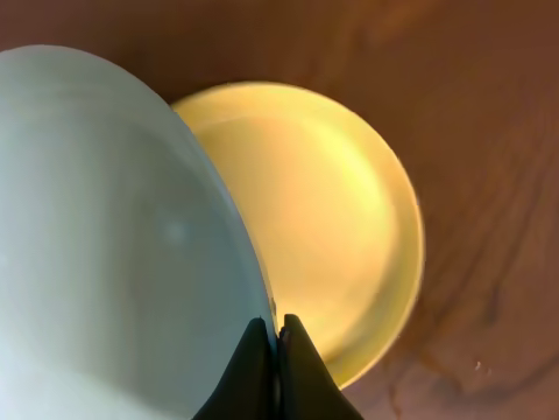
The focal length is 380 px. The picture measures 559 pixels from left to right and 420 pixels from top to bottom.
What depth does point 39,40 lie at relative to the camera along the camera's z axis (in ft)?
0.88

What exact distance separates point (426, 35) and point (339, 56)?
66 millimetres

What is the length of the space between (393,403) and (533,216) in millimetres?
146

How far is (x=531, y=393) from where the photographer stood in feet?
0.73

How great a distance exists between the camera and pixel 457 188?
9.77 inches

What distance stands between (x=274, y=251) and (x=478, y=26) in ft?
0.72

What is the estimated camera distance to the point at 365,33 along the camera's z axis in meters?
0.27

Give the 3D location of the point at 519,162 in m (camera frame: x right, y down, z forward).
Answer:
(0.158, -0.031, 0.253)

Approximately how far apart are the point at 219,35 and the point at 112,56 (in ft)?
0.26

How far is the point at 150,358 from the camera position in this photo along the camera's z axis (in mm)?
124

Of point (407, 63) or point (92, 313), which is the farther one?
point (407, 63)

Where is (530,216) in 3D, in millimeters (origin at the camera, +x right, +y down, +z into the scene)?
(159, 4, 245)

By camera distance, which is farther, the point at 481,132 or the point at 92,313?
the point at 481,132

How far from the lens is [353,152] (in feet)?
0.79

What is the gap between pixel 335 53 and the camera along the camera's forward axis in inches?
10.63

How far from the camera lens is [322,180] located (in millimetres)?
241

